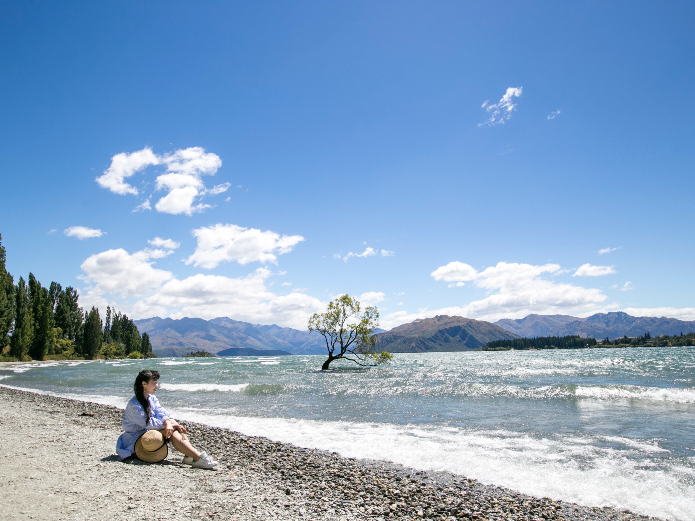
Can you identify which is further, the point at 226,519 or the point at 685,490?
the point at 685,490

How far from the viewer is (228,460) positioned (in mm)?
9101

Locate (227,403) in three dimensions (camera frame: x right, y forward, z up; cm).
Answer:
(-723, 2183, -865)

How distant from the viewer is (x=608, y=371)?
47767 mm

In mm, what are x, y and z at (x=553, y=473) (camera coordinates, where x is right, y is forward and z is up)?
(5262, 9619, -5465)

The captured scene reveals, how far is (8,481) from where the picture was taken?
19.6 ft

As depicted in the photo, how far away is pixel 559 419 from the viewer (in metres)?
16.7

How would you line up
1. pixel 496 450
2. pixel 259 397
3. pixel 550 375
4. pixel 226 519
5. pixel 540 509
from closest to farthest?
pixel 226 519
pixel 540 509
pixel 496 450
pixel 259 397
pixel 550 375

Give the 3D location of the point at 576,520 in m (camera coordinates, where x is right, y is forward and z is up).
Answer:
(4.18, 6.91, -4.79)

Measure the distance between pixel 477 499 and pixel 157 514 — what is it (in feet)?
19.5

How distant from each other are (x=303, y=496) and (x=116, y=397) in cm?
2124

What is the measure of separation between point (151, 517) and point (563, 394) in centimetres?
2652

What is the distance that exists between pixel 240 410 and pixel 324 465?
39.3 feet

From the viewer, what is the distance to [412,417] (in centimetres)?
1714

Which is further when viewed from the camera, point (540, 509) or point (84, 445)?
point (84, 445)

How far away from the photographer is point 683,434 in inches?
547

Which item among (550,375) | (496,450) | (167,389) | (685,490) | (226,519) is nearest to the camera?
(226,519)

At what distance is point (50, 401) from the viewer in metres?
18.7

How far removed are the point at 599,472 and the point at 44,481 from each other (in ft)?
40.7

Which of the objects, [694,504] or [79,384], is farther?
[79,384]

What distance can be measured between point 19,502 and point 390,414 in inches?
594

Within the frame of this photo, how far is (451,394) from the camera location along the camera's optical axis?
25412 mm

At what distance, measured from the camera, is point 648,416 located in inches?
685
